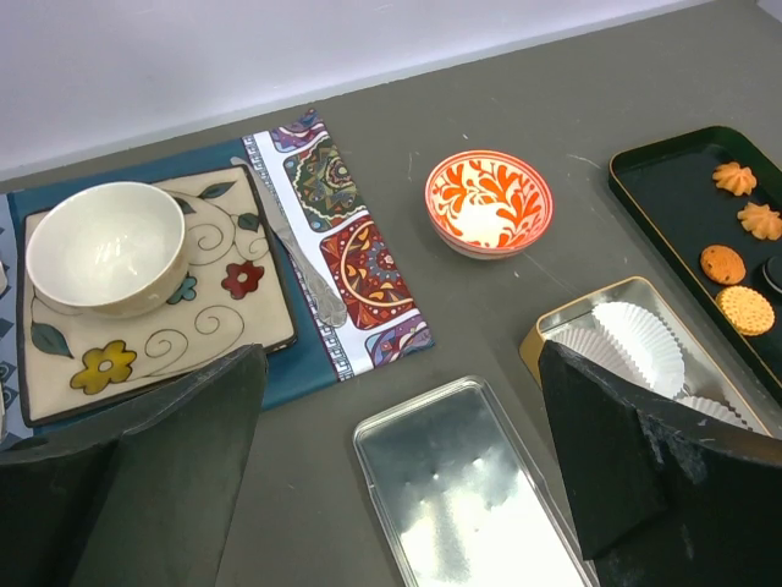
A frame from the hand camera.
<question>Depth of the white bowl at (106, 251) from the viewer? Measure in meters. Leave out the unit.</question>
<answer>0.409</answer>
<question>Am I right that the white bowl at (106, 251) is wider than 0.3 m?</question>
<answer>No</answer>
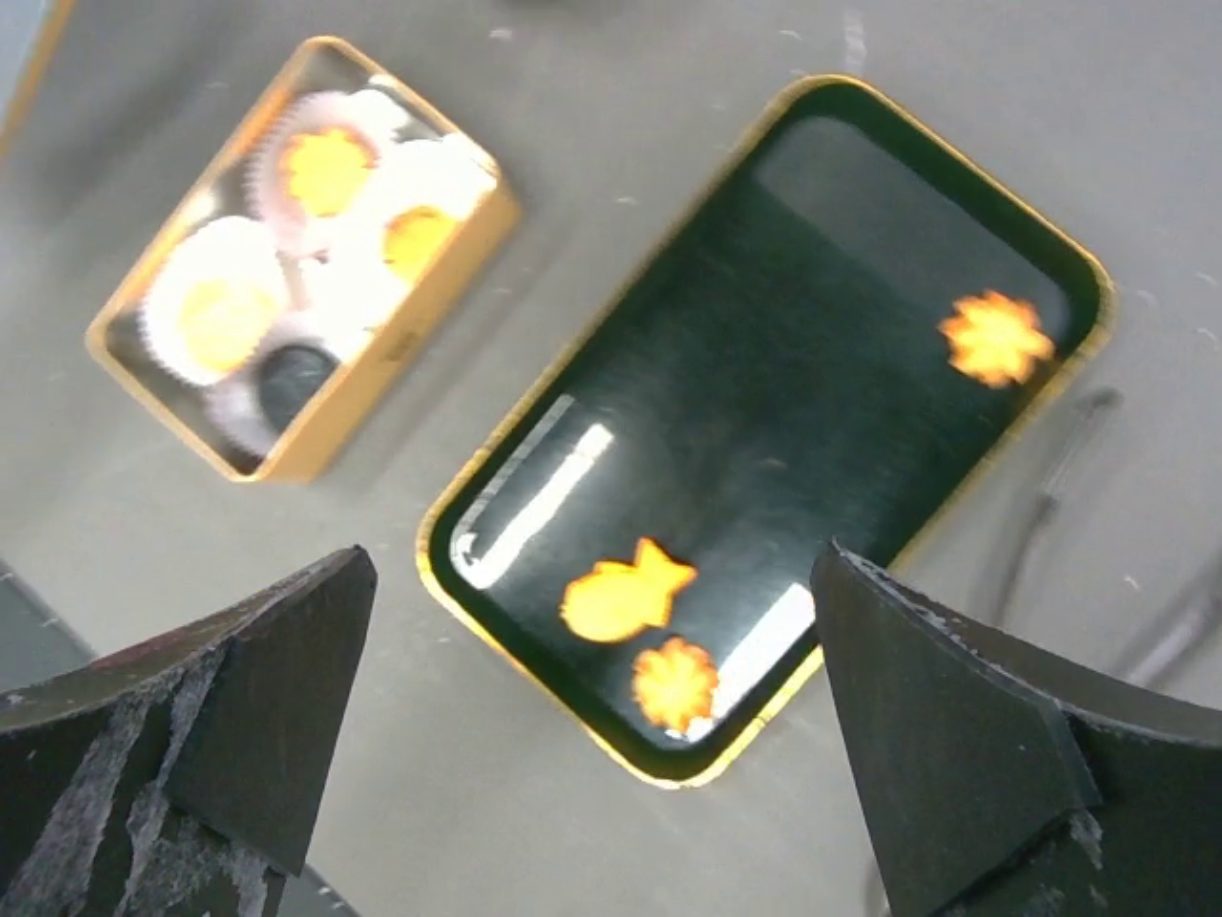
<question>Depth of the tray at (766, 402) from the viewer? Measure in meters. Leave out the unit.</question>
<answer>0.366</answer>
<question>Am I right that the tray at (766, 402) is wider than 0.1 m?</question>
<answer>Yes</answer>
